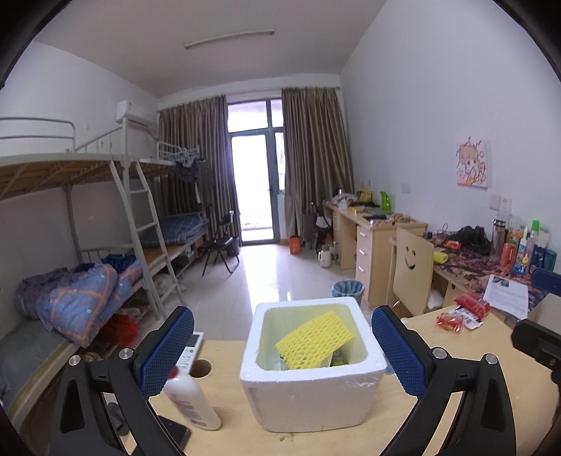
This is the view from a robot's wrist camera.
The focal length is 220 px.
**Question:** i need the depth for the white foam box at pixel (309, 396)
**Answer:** approximately 8.3 in

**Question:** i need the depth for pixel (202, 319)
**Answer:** approximately 69.0 in

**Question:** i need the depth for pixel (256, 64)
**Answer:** approximately 100.2 in

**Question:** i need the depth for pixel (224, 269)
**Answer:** approximately 112.4 in

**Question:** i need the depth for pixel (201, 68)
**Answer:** approximately 94.6 in

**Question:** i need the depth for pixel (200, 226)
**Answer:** approximately 126.5 in

